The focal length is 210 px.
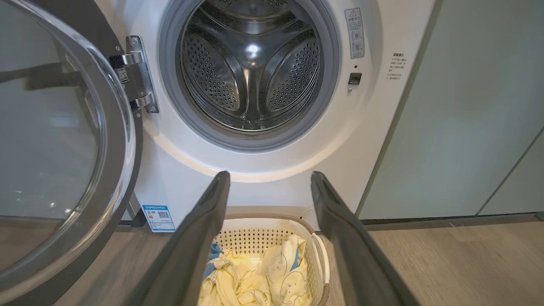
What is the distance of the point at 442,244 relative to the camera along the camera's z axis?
653 mm

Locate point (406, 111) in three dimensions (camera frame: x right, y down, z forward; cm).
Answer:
(27.7, -7.9, 42.3)

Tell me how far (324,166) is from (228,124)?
24.4cm

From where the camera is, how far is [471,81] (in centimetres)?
39.5

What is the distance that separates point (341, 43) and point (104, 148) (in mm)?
410

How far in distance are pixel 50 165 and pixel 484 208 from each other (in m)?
1.043

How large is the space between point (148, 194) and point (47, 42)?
401 mm

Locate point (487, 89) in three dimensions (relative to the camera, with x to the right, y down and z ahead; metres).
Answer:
(0.443, -0.124, 0.405)

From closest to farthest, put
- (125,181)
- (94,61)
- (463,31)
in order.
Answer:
(94,61) → (125,181) → (463,31)

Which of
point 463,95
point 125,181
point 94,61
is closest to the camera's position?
point 94,61

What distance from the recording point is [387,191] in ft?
1.814

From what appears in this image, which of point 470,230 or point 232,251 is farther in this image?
point 470,230

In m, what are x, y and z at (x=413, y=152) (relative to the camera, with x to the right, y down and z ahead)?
(0.333, 0.007, 0.484)

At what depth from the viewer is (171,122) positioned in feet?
1.418

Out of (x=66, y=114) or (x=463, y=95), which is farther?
(x=463, y=95)

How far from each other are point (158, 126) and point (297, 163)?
12.48 inches

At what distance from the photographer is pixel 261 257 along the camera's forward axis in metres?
0.574

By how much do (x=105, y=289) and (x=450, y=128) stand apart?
3.011ft

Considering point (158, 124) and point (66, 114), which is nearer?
point (66, 114)

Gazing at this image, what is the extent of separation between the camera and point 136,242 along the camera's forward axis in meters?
0.622

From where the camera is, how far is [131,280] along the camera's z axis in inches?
20.83

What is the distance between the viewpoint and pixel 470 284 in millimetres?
539

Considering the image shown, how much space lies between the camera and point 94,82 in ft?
0.776
